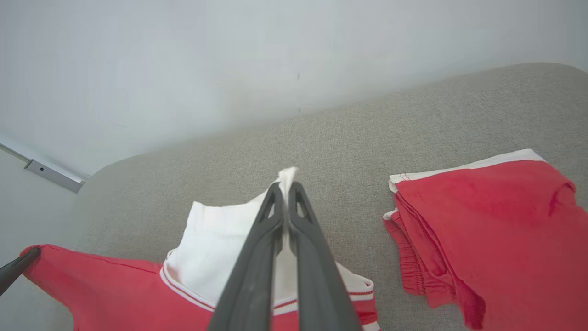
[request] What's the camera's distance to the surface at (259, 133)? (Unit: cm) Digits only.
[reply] 42.2
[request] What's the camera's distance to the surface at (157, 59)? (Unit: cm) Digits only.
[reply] 47.8
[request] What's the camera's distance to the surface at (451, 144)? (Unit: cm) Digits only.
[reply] 27.2
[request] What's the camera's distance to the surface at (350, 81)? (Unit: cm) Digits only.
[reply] 49.5
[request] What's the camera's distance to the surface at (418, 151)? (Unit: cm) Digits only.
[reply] 28.0
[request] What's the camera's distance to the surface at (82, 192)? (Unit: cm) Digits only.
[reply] 54.6
